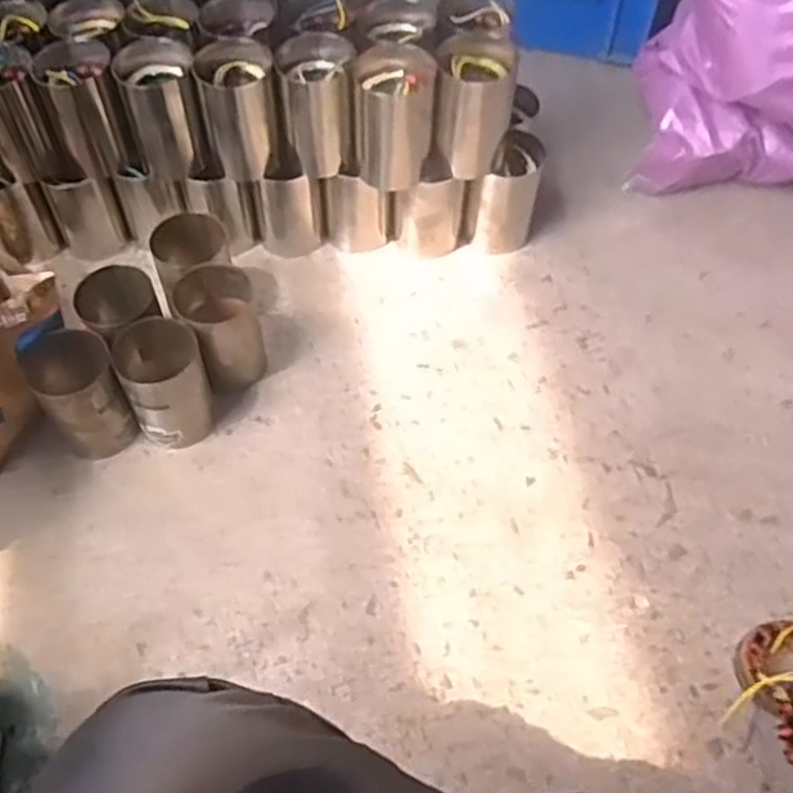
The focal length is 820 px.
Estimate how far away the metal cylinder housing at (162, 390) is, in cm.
93.0
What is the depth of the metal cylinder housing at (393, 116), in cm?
96.6
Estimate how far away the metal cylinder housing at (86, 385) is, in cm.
92.7
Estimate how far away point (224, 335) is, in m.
0.92
